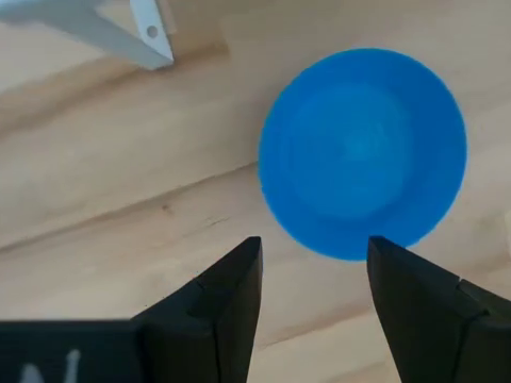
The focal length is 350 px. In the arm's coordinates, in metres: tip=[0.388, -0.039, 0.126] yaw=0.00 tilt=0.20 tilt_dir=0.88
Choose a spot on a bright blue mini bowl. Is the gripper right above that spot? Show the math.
Bright blue mini bowl: pixel (362, 144)
Going straight down, the gripper lands at: (281, 194)
Error right in the picture ≈ 0.058 m
Error up in the picture ≈ 0.029 m
Picture right, in the arm's axes = (cos(yaw), sin(yaw)) = (cos(0.00), sin(0.00)) = (1.000, 0.000)
Picture up, in the arm's axes = (-sin(yaw), cos(yaw)) = (0.000, 1.000)
Move = error right · picture right + error up · picture up = 0.058 · (1.000, 0.000) + 0.029 · (0.000, 1.000) = (0.058, 0.029) m
New position = tip + move = (0.388, -0.039) + (0.058, 0.029) = (0.446, -0.010) m
Length of the move = √(0.058² + 0.029²) = 0.065 m
Lined up (within 0.02 m)? 0.065 ≥ 0.02, so no
